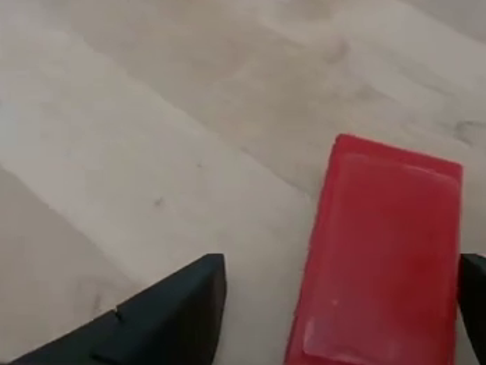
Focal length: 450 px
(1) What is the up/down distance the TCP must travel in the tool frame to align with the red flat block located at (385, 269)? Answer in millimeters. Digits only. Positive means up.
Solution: 4
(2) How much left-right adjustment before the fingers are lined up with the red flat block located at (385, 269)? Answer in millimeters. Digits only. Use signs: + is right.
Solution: 10
